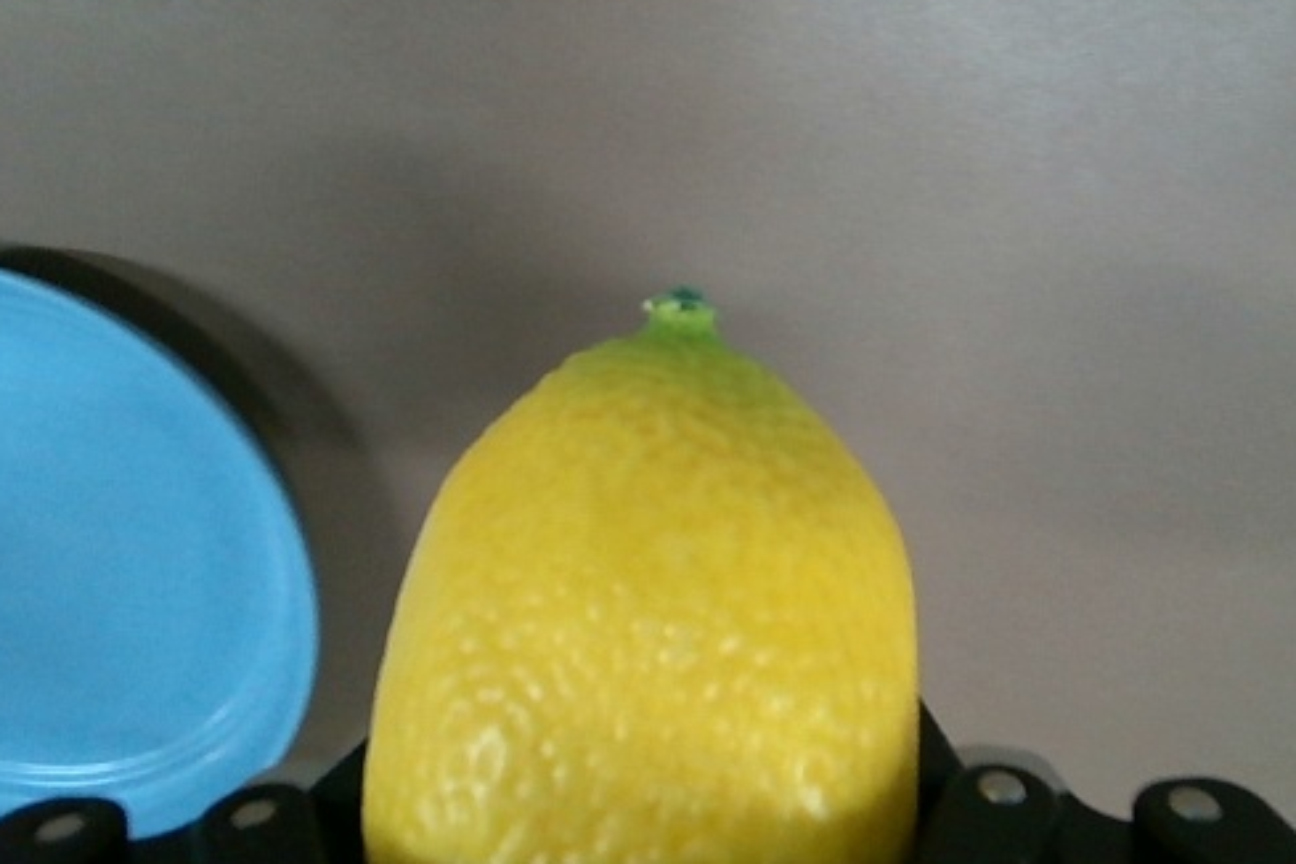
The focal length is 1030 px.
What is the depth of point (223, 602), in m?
0.300
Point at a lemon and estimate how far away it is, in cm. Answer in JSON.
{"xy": [642, 724], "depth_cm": 9.1}
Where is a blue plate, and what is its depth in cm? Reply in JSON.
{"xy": [102, 592], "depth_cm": 30.1}
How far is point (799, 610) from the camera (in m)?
0.098
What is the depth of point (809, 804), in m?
0.093
